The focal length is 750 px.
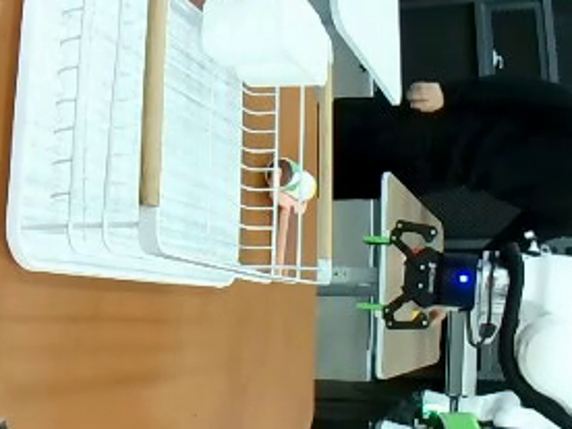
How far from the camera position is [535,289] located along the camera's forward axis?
96.8 cm

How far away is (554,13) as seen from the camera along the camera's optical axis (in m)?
3.66

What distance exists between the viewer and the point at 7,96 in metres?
0.56

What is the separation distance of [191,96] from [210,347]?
0.30 metres

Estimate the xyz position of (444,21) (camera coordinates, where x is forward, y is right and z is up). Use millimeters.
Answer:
(3840, 849, 1015)

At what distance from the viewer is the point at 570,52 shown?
3.62 m

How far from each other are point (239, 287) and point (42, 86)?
0.47 meters

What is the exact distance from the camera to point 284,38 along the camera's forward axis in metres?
0.90

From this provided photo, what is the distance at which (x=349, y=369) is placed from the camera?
2188 mm

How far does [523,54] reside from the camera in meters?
3.70

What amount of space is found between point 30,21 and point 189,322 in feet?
1.33

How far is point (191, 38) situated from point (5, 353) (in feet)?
1.55

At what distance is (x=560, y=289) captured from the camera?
96.2 cm

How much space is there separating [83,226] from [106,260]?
9.3cm

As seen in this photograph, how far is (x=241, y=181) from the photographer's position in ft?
3.29

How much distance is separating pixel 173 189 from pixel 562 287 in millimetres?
533

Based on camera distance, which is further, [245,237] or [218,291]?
[245,237]

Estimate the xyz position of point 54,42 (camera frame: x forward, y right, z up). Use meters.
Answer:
(0.610, -0.195, 0.148)

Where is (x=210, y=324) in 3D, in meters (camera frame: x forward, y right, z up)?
(0.907, -0.091, -0.134)
